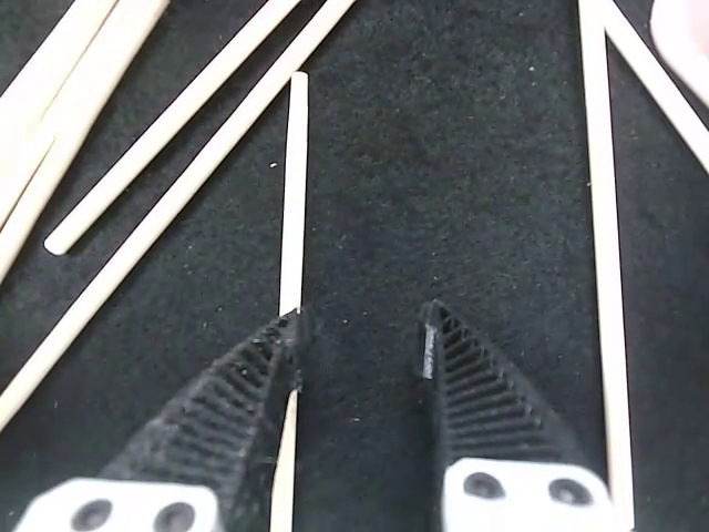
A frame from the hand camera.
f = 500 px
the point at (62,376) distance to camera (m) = 0.138
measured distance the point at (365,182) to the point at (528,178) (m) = 0.046
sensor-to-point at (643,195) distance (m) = 0.142
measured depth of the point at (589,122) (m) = 0.143
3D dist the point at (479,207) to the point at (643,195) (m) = 0.046
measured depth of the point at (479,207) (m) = 0.142
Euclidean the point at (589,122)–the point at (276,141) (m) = 0.089
